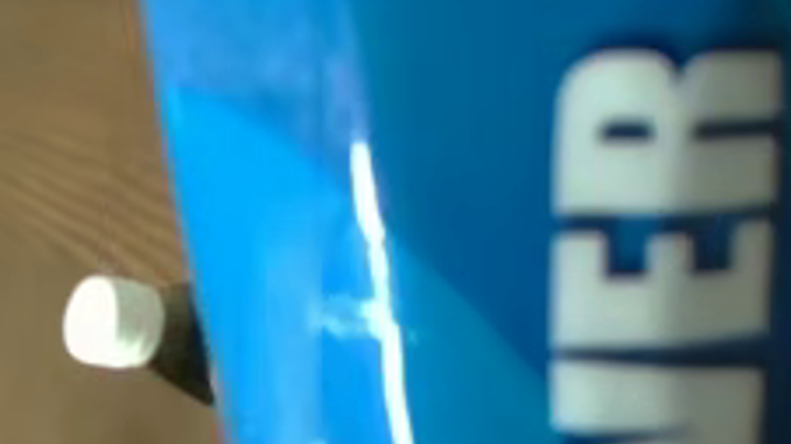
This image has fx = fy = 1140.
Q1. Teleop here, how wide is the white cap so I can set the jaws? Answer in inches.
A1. 1.3 inches

